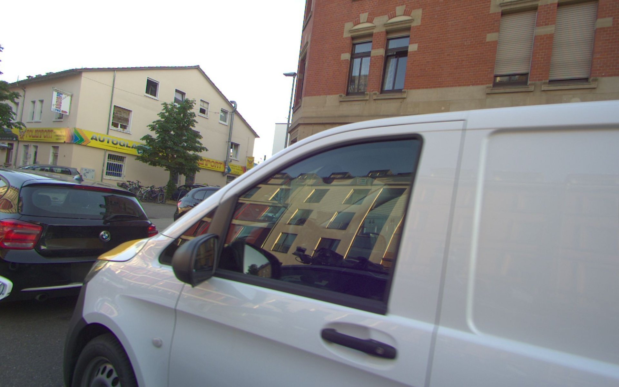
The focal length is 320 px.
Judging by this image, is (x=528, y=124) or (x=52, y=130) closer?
(x=528, y=124)

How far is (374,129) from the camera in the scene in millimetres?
1340

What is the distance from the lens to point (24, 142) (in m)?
26.2

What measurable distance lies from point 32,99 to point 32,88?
100cm

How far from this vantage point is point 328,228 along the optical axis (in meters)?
2.83

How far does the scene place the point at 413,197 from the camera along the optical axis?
3.44 feet

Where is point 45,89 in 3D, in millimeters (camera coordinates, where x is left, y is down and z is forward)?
(20591, -8449, 24712)

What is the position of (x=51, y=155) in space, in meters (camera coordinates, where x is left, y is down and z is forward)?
(19.29, -3.32, 23.63)

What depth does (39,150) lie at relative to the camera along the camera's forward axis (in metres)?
24.6

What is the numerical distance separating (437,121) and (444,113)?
0.13 ft

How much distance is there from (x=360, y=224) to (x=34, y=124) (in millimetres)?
32439

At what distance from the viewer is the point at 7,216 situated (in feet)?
9.67

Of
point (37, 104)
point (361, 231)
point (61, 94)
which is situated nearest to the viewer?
point (361, 231)

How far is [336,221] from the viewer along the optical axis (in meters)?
2.81

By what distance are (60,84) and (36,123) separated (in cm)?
432

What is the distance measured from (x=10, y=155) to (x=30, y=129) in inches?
219

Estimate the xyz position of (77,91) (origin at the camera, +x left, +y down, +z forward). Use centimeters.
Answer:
(1602, -734, 2184)

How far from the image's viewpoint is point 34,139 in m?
24.8

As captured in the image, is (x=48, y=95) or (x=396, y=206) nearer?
(x=396, y=206)

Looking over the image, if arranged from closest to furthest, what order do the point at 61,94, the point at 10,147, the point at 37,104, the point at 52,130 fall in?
the point at 61,94, the point at 52,130, the point at 37,104, the point at 10,147

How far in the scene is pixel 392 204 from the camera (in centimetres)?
109

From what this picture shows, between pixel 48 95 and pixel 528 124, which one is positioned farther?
pixel 48 95

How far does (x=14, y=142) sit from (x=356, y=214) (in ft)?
118
